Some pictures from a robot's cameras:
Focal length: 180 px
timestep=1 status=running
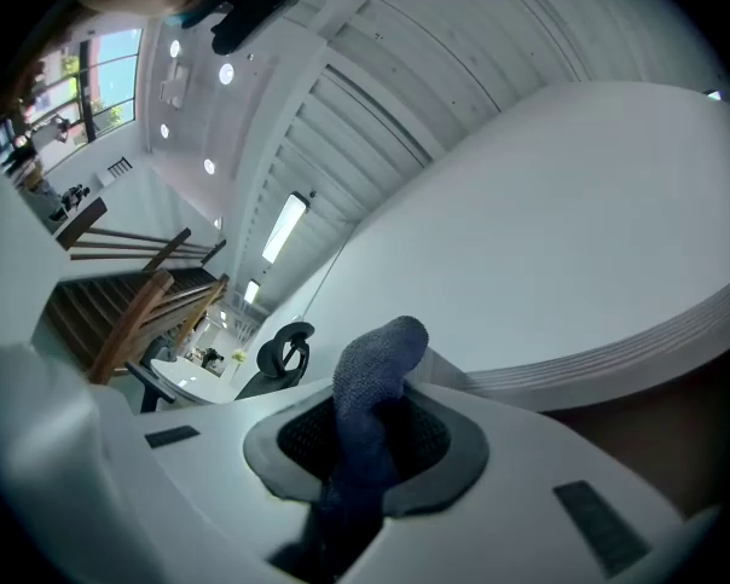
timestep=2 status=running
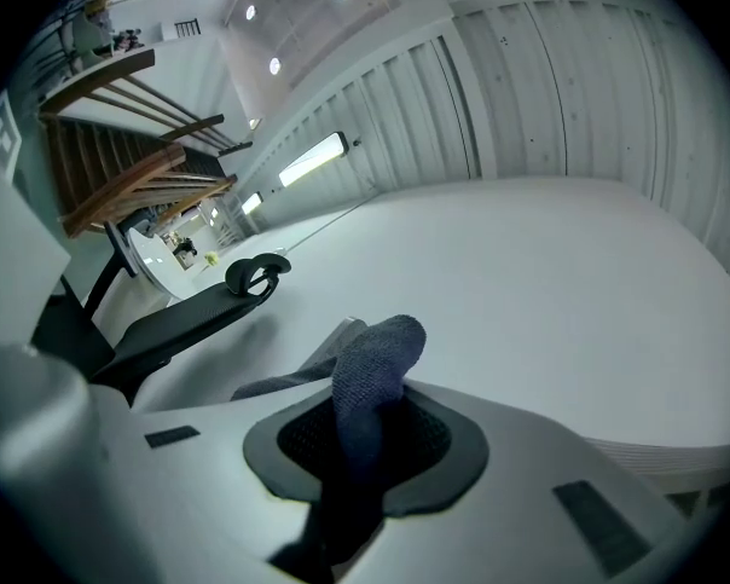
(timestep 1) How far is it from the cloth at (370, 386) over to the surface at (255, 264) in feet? 11.2
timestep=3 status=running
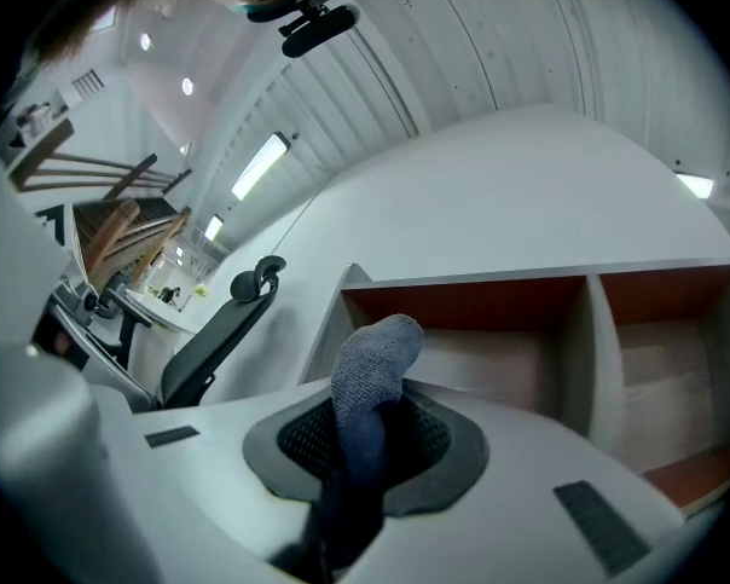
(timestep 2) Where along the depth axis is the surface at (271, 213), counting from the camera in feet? 10.2
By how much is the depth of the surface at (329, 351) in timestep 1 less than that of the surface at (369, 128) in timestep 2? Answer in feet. 2.4
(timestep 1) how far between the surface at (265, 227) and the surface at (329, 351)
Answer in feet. 7.5
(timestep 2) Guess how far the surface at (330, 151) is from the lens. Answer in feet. 4.3
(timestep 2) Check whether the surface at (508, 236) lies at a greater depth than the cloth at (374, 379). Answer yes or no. yes
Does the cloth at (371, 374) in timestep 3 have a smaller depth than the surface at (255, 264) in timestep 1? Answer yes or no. yes
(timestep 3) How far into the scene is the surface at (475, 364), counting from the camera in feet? 0.8
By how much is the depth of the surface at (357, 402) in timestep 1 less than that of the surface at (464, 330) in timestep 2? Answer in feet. 0.6
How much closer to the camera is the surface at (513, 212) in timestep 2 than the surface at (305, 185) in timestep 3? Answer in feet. 4.5
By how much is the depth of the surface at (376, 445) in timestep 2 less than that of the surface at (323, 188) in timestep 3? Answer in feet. 4.8
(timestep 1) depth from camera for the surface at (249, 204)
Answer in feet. 6.2
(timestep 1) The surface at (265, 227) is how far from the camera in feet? 7.2
